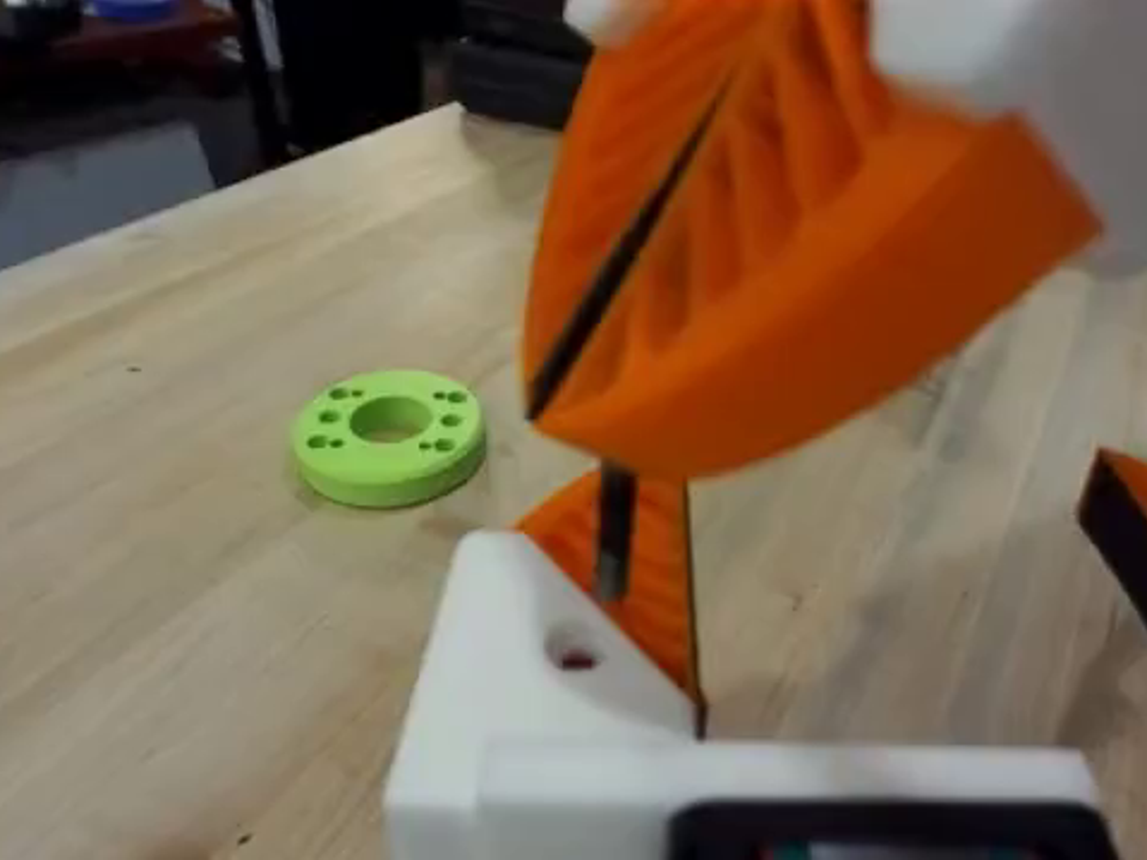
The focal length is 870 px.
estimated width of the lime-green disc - 8.7 cm
